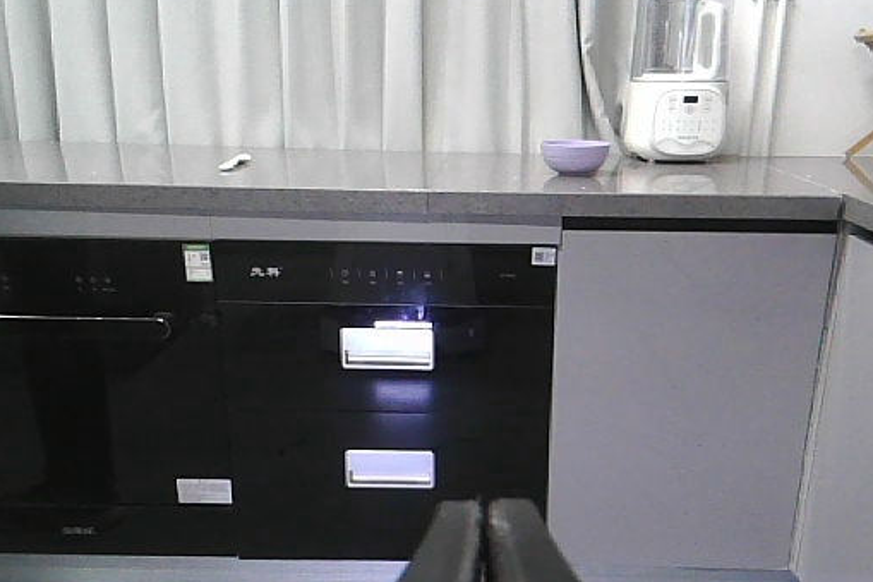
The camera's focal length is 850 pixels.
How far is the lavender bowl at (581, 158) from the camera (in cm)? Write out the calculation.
Physical span ≈ 11.4 cm
Opposite edges: (544, 158), (606, 158)
Span in the image = 606 - 544 = 62 px
Distance = focal length × physical span / span in the image = 850 × 11.4 / 62 = 156.3 cm
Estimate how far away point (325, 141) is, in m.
2.01
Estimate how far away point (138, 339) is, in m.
1.49
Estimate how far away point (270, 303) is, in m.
1.47
